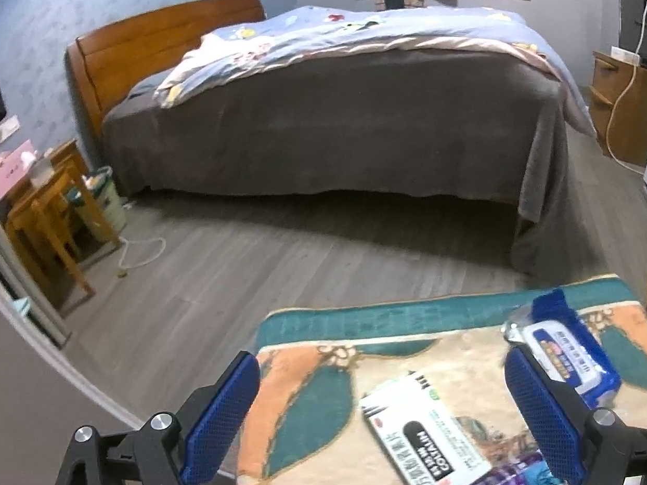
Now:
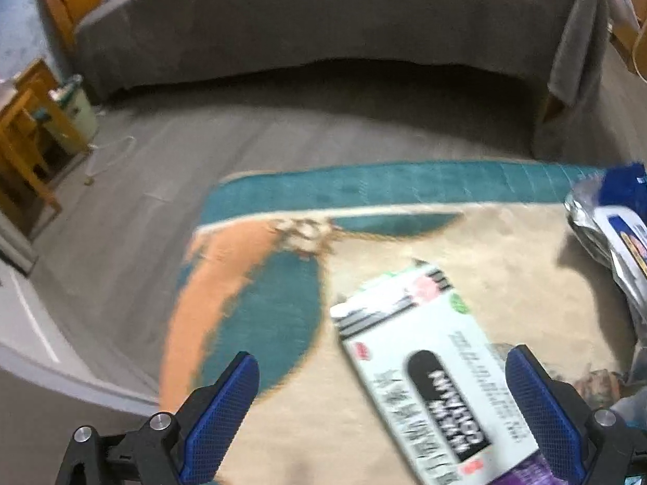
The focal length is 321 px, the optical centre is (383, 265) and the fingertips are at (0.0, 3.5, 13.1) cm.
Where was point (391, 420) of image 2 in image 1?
[395, 459]
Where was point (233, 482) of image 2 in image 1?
out of view
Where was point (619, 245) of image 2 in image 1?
[537, 350]
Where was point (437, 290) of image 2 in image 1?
[421, 387]
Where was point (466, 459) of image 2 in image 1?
[440, 479]
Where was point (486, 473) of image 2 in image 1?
out of view
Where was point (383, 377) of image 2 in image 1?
[390, 436]
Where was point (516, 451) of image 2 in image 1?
[471, 474]
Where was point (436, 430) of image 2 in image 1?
[421, 463]
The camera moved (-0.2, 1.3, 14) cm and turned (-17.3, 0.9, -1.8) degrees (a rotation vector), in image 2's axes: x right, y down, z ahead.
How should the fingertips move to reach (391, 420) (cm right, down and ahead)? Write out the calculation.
Match in image 1: (395, 459)
Lens distortion: too large to triangulate
Estimated depth ≈ 14.8 cm
Right of the camera ≈ 0.4 cm
Down from the camera ≈ 7.8 cm
Offset = (right, down, depth) - fingertips = (0.4, 7.8, 14.8) - (0.0, 3.5, 13.1) = (0.4, 4.3, 1.7) cm
If I closed now, would that point be between the fingertips? no
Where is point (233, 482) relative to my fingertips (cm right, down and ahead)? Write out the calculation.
Match in image 1: out of view, so can't triangulate
Estimated depth ≈ 14.2 cm
Right of the camera ≈ -8.9 cm
Down from the camera ≈ 12.9 cm
Offset = (right, down, depth) - fingertips = (-8.9, 12.9, 14.2) - (0.0, 3.5, 13.1) = (-8.9, 9.4, 1.1) cm
If I closed now, would that point be between the fingertips? no
